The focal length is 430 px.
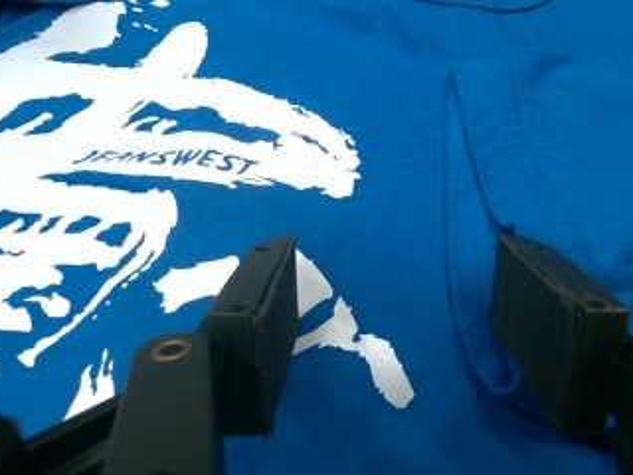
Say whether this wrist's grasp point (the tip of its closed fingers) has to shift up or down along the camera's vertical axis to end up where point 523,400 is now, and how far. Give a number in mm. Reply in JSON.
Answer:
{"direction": "down", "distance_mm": 25}

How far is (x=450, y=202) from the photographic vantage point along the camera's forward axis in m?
0.106

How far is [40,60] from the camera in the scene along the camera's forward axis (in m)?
0.171

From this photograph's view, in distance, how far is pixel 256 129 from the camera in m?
0.144

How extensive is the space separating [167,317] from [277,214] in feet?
0.131

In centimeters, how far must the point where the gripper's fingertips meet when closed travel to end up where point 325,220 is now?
2.0

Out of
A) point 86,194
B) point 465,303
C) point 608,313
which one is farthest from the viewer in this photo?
point 86,194

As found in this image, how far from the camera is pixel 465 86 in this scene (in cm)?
13.5

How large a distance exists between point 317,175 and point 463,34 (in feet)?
0.273

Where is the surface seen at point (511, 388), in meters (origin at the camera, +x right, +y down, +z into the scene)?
(0.037, 0.029, 0.079)

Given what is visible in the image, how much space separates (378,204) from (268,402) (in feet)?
0.188

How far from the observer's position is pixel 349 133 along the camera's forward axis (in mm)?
132

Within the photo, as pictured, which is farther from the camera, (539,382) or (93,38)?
(93,38)

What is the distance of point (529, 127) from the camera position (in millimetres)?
118

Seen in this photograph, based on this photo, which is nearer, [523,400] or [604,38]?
[523,400]

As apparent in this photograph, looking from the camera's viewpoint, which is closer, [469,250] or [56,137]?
[469,250]

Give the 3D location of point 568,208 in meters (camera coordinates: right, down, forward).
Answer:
(0.059, -0.007, 0.096)

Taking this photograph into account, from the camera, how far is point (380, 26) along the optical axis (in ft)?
0.540

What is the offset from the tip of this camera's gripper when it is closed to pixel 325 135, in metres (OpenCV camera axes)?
(-0.016, -0.040, 0.029)

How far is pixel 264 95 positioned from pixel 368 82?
0.121 feet

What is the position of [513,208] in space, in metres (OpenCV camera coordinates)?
(0.047, -0.007, 0.098)

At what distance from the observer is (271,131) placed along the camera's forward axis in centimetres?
14.3

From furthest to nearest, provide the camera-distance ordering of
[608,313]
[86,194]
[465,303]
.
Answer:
[86,194] > [465,303] > [608,313]

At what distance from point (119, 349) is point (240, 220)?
0.145ft

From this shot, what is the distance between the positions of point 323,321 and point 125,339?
51 millimetres

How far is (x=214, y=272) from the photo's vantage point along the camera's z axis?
4.61 inches

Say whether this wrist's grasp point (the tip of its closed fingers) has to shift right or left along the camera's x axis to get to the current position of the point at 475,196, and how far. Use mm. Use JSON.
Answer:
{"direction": "right", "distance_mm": 20}
